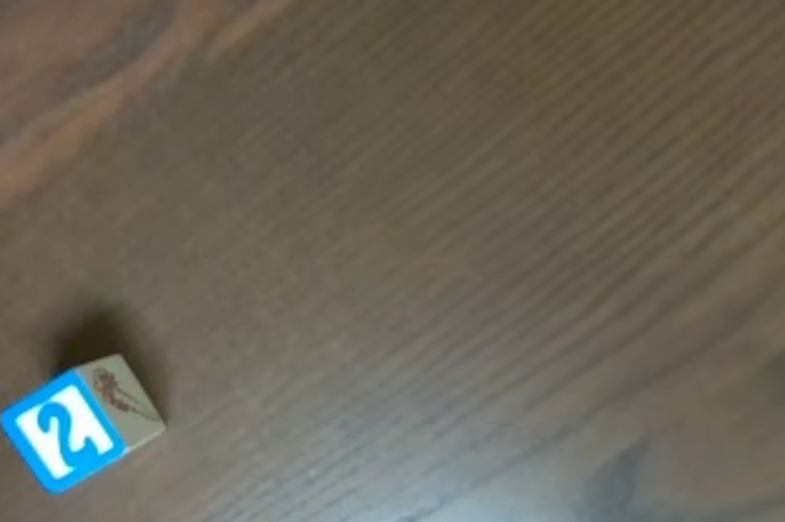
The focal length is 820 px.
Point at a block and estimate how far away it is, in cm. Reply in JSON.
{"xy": [86, 417], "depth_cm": 24.4}
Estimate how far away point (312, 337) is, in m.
0.271
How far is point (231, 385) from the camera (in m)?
0.274
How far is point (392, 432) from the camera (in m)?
0.277
